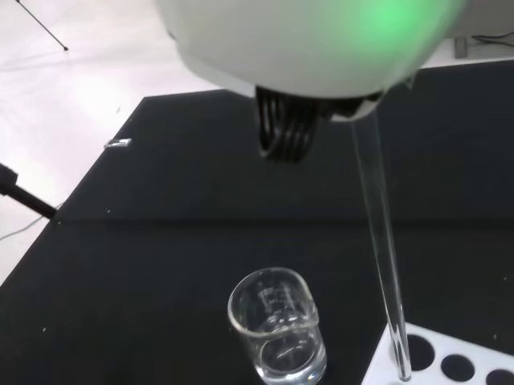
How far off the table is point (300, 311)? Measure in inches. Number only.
1.7
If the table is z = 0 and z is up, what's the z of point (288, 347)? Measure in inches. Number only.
0.6
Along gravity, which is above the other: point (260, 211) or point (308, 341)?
point (308, 341)
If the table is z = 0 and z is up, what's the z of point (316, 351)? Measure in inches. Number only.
1.2
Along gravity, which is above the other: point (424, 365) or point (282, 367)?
point (424, 365)
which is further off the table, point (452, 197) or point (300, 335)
point (300, 335)
